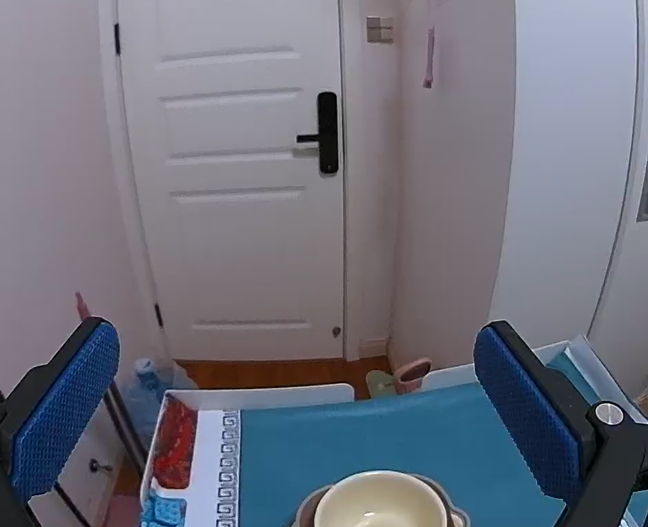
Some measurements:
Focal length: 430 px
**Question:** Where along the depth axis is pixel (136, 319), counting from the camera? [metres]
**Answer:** Approximately 1.358 metres.

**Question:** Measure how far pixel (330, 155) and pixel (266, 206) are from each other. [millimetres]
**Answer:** It comes to 257 millimetres.

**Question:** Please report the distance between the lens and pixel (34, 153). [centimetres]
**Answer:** 76.0 centimetres.

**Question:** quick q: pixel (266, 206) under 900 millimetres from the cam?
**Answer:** no

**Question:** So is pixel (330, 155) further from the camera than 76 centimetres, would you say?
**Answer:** yes

